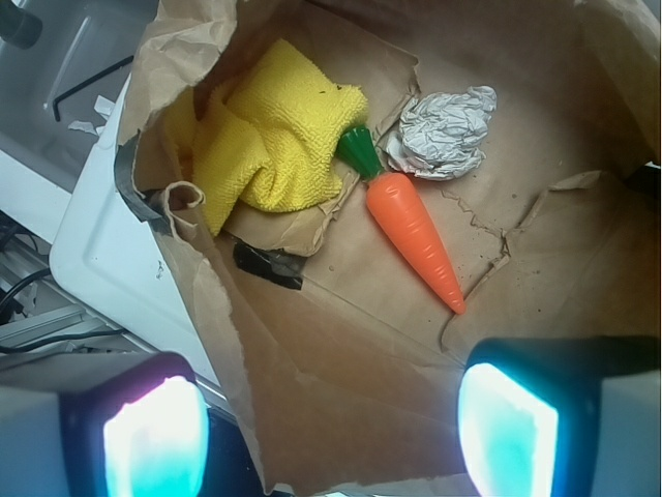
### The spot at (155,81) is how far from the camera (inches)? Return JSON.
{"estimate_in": 4.1}

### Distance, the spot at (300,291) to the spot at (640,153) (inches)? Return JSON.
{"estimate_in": 8.9}

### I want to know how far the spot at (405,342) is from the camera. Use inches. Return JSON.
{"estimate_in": 8.9}

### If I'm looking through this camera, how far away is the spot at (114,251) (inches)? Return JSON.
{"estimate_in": 10.2}

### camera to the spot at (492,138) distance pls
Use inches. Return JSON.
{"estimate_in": 8.6}

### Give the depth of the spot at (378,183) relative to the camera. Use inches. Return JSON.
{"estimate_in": 8.2}

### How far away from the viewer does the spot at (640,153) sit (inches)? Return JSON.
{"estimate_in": 7.2}

